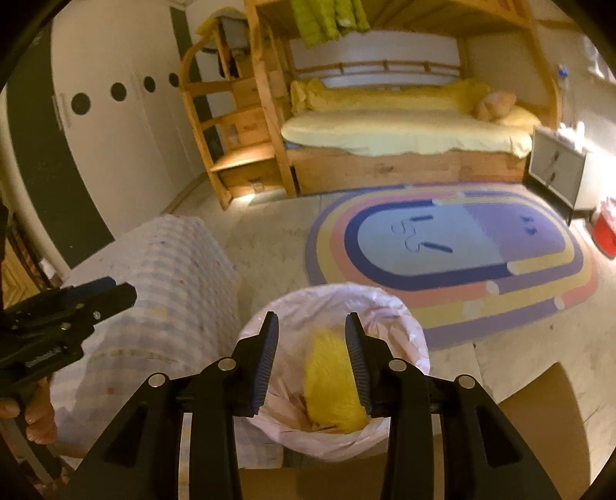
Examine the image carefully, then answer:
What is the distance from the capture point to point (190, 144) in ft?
6.05

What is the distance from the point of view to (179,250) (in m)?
0.38

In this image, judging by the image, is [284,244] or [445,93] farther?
[445,93]

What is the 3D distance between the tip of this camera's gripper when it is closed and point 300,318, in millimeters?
293

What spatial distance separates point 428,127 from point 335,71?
1.52 metres

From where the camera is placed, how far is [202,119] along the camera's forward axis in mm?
1984

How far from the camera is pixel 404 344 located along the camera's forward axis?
0.30 m

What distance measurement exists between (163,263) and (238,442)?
11.08 inches

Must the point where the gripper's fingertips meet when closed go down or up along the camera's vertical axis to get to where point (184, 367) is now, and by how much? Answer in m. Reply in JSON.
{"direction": "down", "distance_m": 0.083}

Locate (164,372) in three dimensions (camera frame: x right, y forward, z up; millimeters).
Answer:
(-150, 191, -114)

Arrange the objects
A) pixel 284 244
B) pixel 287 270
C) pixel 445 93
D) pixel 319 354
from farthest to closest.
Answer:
1. pixel 445 93
2. pixel 284 244
3. pixel 287 270
4. pixel 319 354

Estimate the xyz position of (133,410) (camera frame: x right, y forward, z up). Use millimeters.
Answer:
(-56, 48, -47)

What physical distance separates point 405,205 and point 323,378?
0.90 m

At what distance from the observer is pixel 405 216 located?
3.172 feet

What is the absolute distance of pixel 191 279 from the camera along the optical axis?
362mm

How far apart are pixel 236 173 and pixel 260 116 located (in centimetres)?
41.2

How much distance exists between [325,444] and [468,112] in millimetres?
2378

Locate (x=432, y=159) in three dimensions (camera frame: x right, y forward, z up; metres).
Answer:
(0.636, 1.044, 0.538)

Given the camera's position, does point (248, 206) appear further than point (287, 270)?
Yes

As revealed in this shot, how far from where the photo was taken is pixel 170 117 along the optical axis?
151.0cm

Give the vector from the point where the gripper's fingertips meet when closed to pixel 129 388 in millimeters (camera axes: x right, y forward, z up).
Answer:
(-173, 21, -83)

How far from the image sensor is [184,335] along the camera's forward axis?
262 mm

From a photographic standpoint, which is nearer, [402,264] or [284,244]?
[402,264]

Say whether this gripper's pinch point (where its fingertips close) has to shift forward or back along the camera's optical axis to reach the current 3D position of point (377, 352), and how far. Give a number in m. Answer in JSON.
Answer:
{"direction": "back", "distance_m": 0.043}

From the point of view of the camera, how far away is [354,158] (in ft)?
3.63

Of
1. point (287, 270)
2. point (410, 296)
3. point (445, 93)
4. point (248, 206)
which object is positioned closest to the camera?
point (410, 296)

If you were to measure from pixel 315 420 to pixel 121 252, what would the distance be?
0.48 meters
